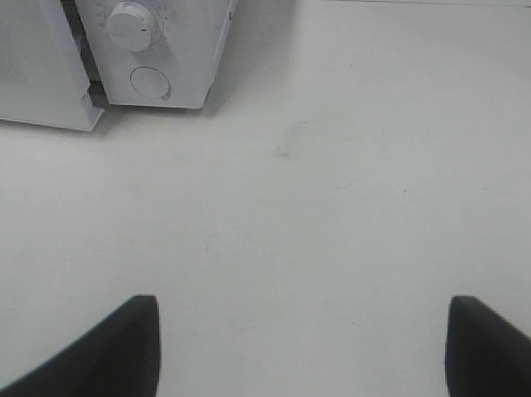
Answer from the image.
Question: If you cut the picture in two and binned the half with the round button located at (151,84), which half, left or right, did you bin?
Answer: Left.

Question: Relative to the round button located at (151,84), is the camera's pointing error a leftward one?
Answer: No.

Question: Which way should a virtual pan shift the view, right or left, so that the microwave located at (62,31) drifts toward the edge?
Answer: Right.

